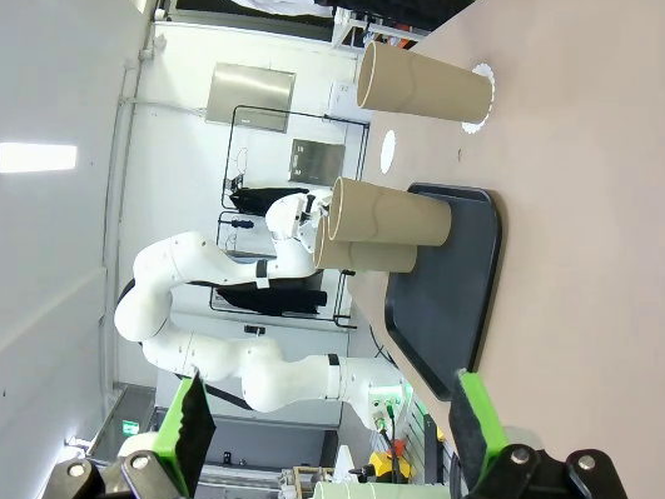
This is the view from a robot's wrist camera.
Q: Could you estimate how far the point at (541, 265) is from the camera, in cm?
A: 39.5 cm
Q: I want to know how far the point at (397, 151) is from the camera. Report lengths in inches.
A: 35.7 in
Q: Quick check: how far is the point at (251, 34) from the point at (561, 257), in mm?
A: 4433 mm
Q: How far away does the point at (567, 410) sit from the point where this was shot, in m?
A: 0.322 m
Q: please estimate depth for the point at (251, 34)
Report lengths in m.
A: 4.113 m
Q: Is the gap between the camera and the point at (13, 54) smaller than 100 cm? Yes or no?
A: No
